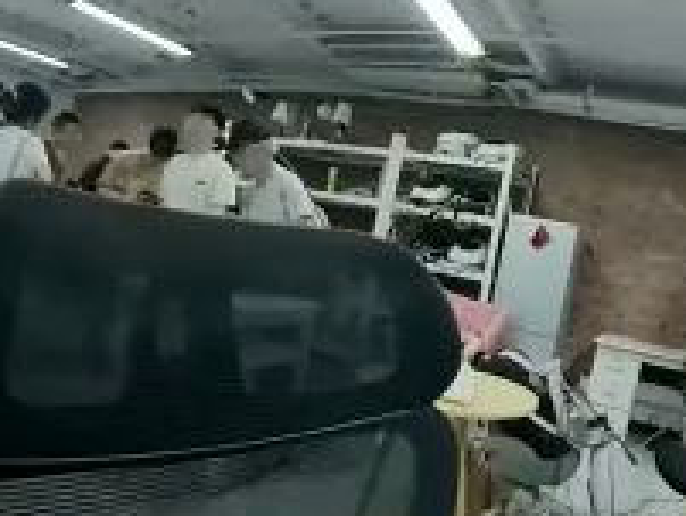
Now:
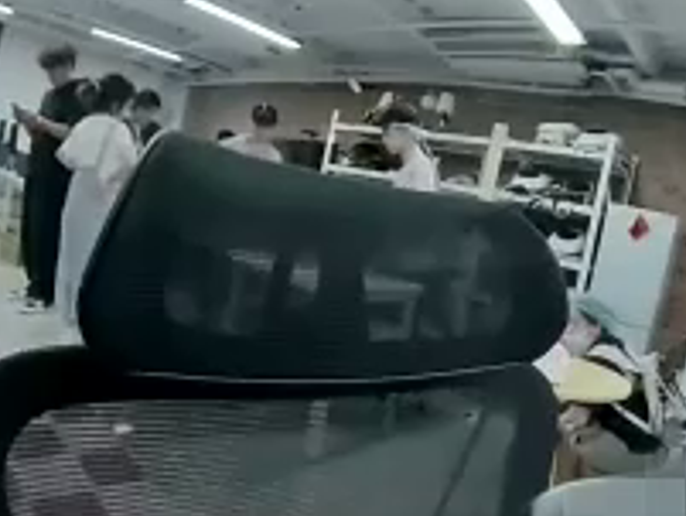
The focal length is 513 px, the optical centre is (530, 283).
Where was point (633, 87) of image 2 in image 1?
[531, 98]
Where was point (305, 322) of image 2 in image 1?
[177, 383]
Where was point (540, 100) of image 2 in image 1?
[439, 110]
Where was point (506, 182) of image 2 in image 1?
[406, 194]
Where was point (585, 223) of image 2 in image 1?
[486, 234]
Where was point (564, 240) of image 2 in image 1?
[466, 252]
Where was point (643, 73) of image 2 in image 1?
[542, 84]
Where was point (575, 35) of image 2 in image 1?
[474, 46]
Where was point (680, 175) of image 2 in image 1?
[580, 185]
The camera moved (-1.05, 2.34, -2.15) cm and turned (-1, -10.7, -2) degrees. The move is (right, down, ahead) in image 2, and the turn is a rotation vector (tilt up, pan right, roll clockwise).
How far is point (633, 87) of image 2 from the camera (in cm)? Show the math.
Same point in image 1: (531, 98)
Lens distortion: too large to triangulate
Depth by eye ≈ 401.1 cm
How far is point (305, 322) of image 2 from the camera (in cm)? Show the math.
Same point in image 1: (177, 383)
Lens distortion: too large to triangulate
Depth by eye ≈ 33.1 cm
